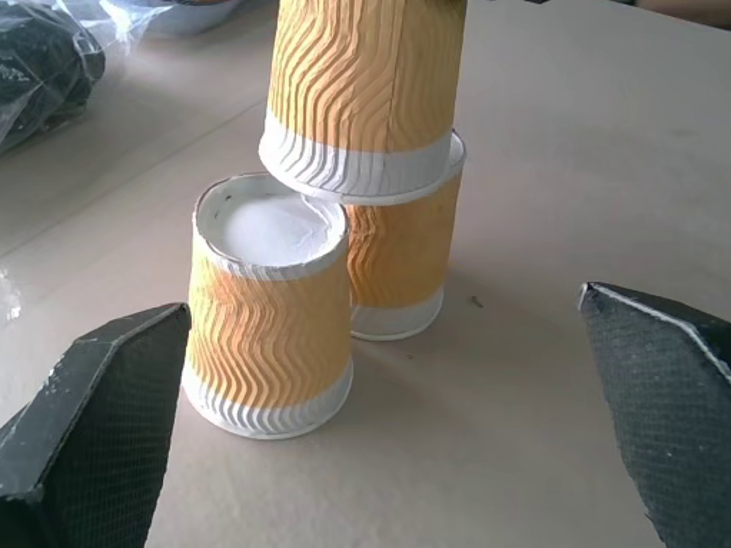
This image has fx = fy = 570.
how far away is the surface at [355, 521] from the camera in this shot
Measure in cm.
20.0 centimetres.

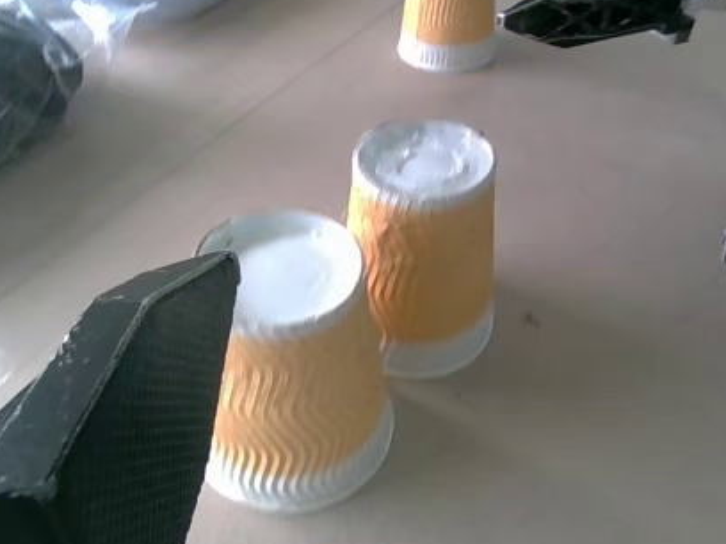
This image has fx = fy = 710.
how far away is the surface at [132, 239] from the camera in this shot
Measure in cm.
35.0 centimetres.

